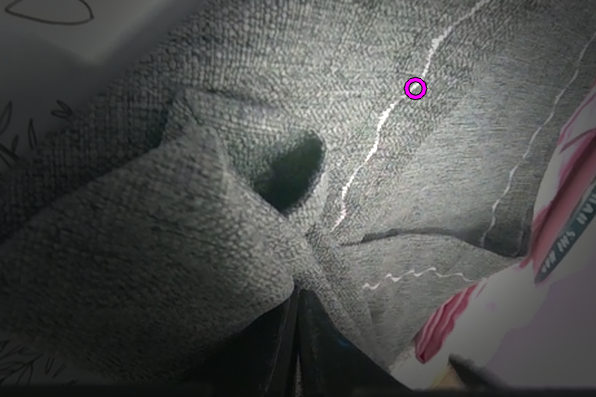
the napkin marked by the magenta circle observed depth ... 13 cm.
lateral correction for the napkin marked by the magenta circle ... Right.
